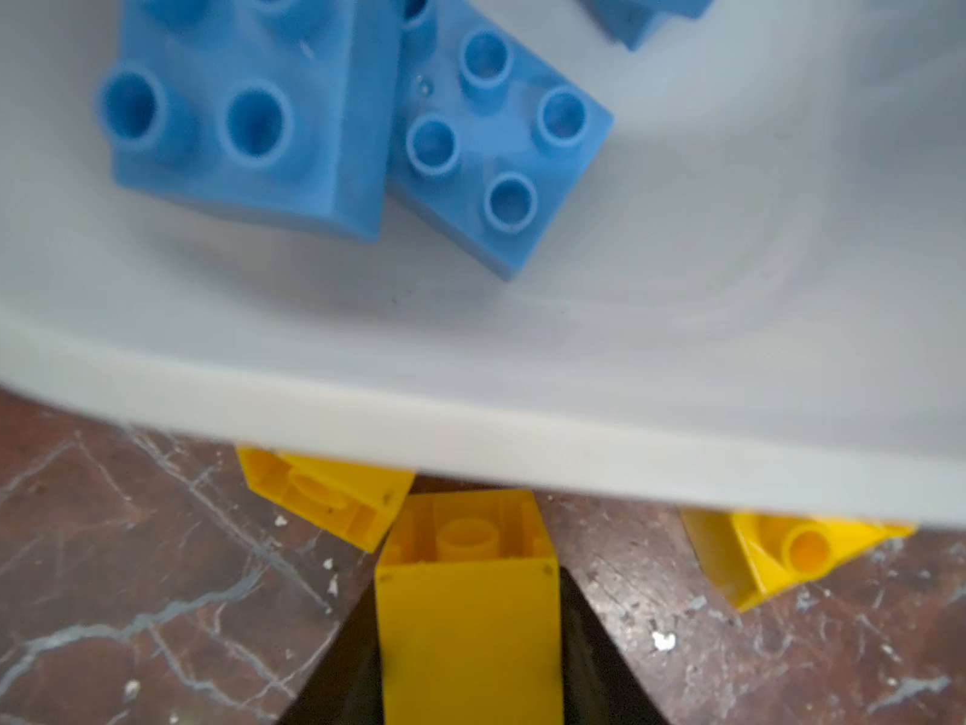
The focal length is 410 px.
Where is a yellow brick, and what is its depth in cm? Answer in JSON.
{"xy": [468, 567], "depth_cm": 7.0}
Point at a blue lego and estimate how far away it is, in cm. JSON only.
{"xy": [246, 94], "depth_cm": 4.8}
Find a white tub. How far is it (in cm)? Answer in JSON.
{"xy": [806, 207], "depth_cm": 8.8}
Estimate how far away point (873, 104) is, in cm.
8.3
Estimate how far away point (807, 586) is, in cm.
10.3
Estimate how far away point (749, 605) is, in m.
0.079
